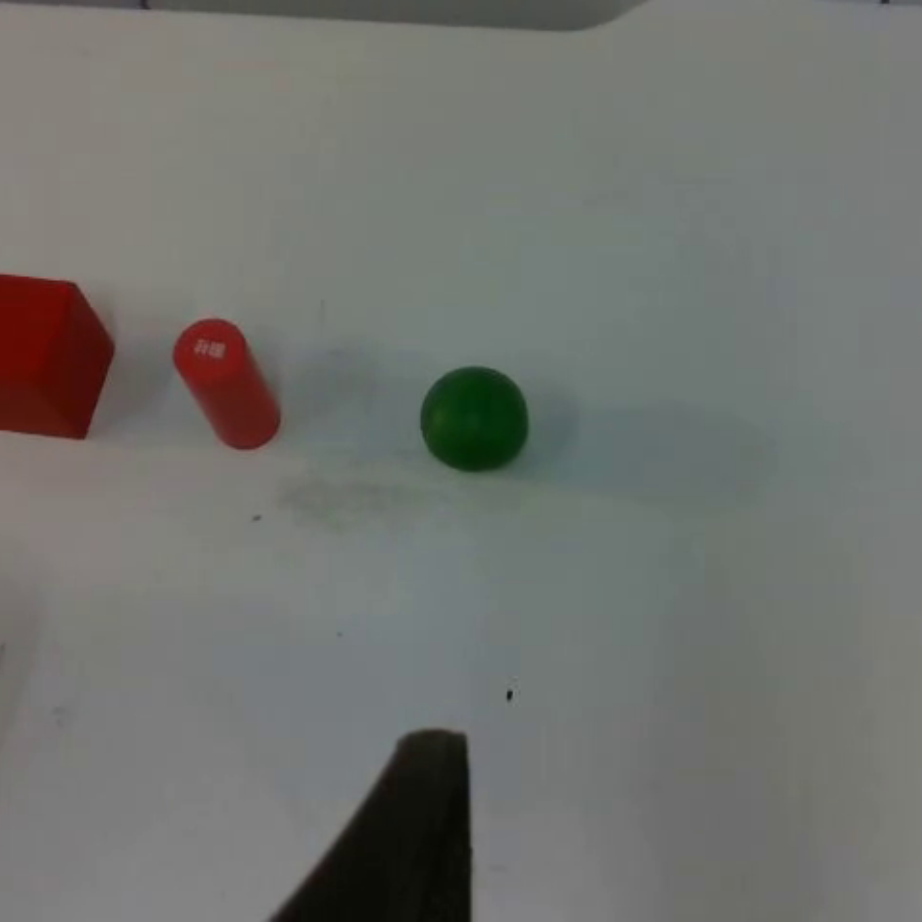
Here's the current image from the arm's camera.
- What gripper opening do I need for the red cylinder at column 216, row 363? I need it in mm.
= 27
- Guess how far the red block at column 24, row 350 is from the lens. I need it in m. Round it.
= 0.47
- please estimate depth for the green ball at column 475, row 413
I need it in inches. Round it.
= 18
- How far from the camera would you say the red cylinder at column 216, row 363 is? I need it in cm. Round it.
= 45
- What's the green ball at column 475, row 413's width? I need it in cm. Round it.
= 4
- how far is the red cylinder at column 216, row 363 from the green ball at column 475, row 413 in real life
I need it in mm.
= 102
